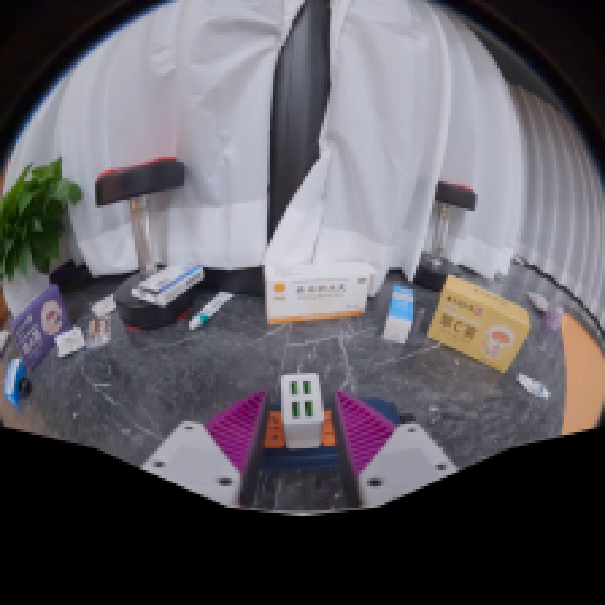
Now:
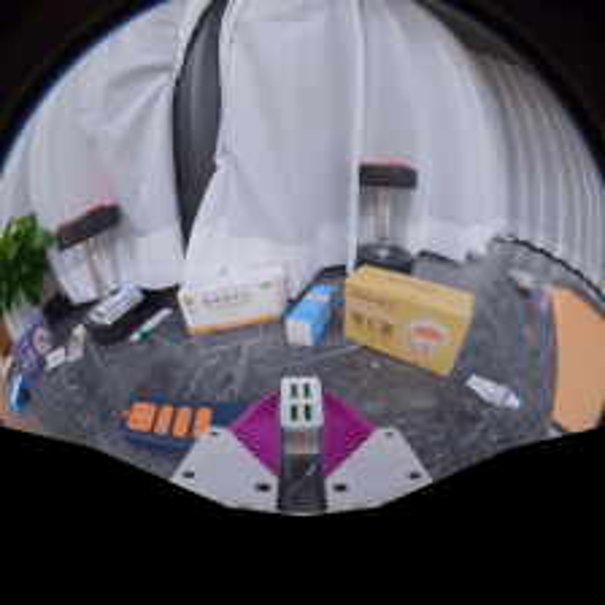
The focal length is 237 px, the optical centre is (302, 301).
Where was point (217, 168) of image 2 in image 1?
[322, 152]
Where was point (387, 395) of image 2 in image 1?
[472, 386]
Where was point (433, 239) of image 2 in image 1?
[469, 255]
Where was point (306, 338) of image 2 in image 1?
[402, 336]
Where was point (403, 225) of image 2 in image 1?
[453, 240]
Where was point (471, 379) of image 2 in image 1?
[518, 376]
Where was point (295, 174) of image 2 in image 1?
[402, 179]
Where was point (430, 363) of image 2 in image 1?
[495, 361]
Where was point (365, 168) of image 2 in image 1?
[442, 185]
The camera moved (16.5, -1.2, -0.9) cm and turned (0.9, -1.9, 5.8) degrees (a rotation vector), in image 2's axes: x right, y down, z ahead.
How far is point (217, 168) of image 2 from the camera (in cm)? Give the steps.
In image 1: (322, 152)
Lens distortion: too large to triangulate
Depth by eye ~ 34.5 cm
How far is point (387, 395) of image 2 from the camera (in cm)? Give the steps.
In image 1: (472, 386)
Lens distortion: too large to triangulate
Depth by eye ~ 26.0 cm
